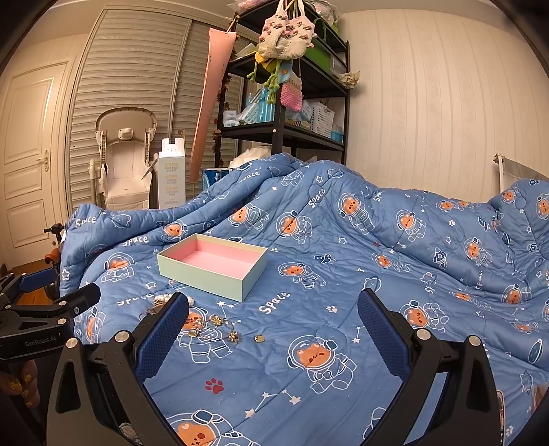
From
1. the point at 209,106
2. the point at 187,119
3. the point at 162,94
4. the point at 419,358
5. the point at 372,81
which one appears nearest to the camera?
the point at 419,358

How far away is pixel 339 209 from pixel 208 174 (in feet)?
1.743

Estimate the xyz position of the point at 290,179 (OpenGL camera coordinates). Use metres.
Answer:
(0.046, 0.152, -0.611)

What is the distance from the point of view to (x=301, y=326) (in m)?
0.309

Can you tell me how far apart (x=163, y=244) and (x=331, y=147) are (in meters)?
1.163

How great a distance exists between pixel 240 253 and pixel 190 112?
64.40 inches

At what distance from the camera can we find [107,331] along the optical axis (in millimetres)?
213

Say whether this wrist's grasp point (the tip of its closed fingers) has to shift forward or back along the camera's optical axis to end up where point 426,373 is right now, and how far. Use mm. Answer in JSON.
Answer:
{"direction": "back", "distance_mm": 86}

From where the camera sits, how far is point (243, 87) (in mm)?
1861

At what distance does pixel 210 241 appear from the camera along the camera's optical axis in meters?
0.512

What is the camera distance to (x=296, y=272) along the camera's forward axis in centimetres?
47.3

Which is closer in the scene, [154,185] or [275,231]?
[275,231]

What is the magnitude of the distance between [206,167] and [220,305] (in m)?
1.635

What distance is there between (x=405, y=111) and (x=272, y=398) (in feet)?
5.266

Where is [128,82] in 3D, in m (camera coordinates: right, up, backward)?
(-1.111, 1.130, -0.997)

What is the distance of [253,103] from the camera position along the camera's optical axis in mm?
1033

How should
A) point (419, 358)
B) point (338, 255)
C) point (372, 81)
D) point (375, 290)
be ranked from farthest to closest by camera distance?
1. point (372, 81)
2. point (338, 255)
3. point (375, 290)
4. point (419, 358)

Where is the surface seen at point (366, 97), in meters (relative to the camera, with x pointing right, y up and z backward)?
(0.676, 0.982, -1.216)

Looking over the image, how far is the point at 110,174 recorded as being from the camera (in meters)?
1.089

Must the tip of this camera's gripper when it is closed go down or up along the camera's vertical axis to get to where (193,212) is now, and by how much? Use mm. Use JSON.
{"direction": "up", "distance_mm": 91}

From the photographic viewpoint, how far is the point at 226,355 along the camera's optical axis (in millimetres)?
237

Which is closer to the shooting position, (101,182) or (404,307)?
(404,307)

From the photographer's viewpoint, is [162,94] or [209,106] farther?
[162,94]

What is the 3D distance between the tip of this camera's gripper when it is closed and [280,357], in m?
0.177

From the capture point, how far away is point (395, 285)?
15.48 inches

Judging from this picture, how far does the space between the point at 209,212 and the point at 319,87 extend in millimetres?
1288

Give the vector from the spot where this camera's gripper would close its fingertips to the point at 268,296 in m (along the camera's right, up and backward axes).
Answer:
(-0.013, -0.085, -0.250)
